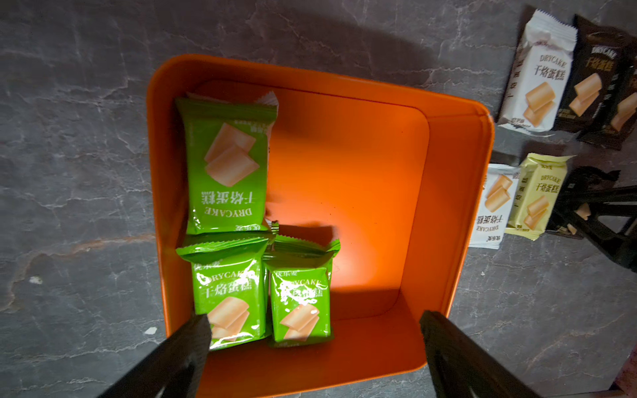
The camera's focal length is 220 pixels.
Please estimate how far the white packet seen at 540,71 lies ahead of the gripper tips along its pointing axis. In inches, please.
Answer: Approx. 5.7 inches.
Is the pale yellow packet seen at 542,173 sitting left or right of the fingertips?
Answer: Right.
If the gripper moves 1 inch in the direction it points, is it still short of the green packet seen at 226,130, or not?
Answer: Yes.
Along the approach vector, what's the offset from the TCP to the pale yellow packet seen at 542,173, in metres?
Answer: Approx. 0.137 metres.
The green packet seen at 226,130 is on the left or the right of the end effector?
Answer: Left.
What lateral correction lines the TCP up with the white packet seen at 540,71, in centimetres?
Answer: Right: 18.5 centimetres.
